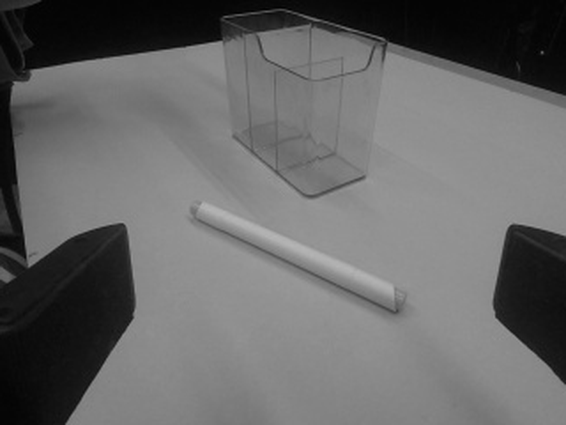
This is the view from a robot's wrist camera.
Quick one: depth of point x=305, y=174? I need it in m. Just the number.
0.272

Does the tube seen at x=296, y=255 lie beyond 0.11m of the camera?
Yep

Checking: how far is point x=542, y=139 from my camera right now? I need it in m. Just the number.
0.358

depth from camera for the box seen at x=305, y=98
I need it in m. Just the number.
0.237

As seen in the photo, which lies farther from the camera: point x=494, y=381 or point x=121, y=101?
point x=121, y=101

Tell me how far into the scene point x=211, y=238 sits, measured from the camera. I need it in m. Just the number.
0.246

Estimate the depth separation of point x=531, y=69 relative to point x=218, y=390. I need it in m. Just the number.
1.643

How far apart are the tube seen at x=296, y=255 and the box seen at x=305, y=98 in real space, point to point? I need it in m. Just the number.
0.096

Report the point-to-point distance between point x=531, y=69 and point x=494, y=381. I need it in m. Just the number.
2.087

